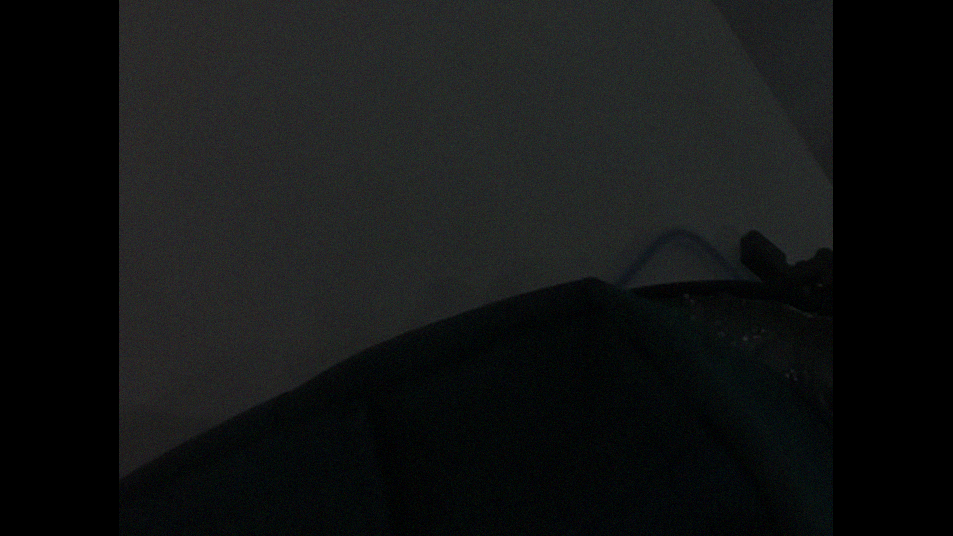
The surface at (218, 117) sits 443 mm from the camera.
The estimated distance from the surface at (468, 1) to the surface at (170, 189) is 241 mm.
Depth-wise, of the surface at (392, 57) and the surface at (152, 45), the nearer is the surface at (152, 45).
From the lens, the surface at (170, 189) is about 409 mm away.
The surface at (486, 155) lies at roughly 553 mm from the camera.
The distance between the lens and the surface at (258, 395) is 391 mm.
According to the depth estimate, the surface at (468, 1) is 603 mm from the camera.
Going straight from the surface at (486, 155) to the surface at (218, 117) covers 146 mm.
